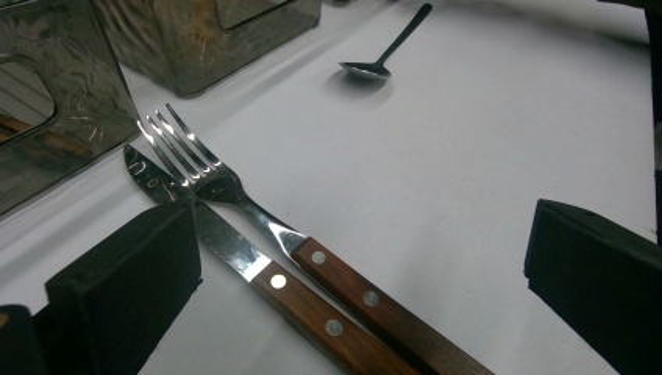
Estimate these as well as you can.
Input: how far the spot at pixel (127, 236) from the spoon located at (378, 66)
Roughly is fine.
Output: Estimated: 22cm.
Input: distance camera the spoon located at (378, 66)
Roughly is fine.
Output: 25cm.
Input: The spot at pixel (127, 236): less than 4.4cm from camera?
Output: No
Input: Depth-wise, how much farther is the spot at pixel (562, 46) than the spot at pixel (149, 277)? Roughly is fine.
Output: About 25cm further away.
